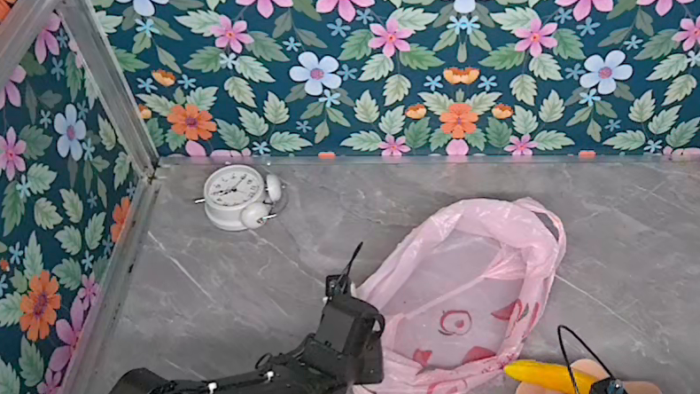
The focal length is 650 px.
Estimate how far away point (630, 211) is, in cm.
116.0
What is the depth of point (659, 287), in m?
1.061
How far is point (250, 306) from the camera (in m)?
1.033
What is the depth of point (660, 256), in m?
1.098
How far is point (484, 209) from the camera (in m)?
0.996
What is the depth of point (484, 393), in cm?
93.9
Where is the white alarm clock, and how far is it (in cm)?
(236, 197), 111.9 cm
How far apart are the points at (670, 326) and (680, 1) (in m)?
0.508
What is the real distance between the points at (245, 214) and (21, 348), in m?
0.373
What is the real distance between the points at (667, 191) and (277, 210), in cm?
70.6
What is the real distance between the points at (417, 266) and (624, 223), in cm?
40.5
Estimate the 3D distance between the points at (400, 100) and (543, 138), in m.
0.285
